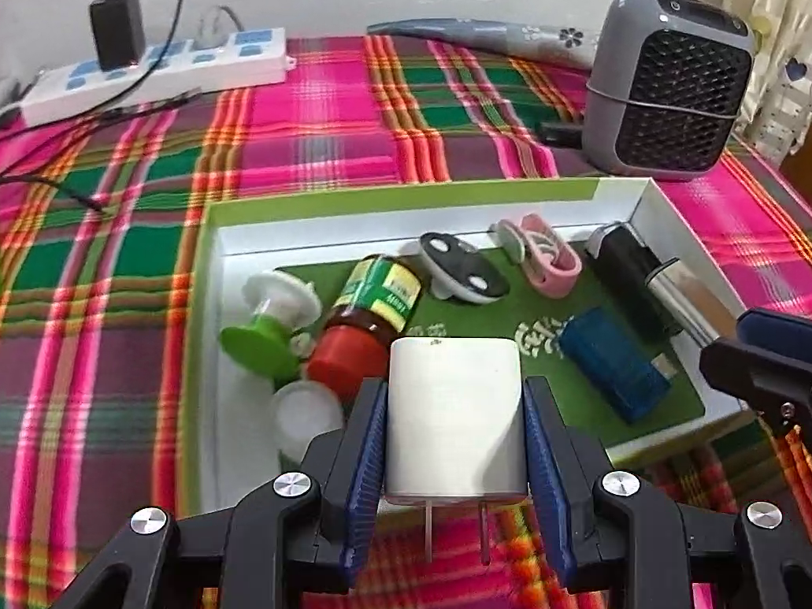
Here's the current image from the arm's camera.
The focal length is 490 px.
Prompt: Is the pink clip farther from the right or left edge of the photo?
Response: Left.

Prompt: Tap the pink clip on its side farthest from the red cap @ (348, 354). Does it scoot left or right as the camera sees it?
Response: Left.

